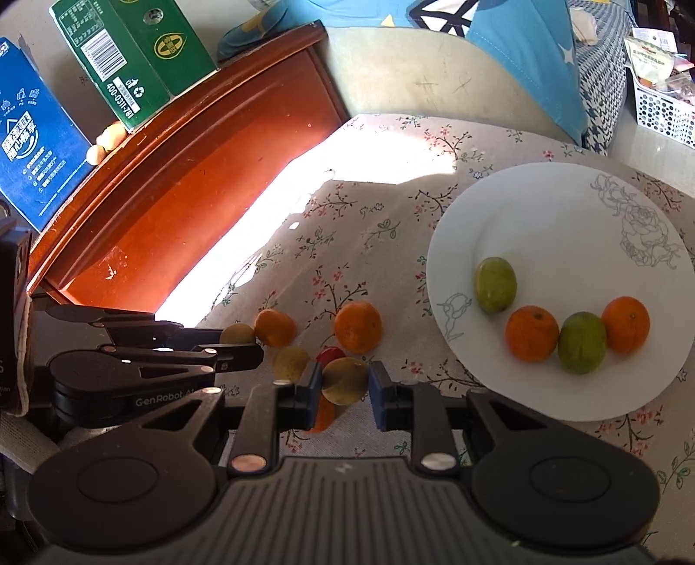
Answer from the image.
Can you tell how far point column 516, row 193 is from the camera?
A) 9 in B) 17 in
A) 9 in
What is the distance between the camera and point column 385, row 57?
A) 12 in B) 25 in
A) 12 in
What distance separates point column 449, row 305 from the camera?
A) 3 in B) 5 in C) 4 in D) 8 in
D) 8 in
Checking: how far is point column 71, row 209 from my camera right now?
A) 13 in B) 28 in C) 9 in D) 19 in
C) 9 in
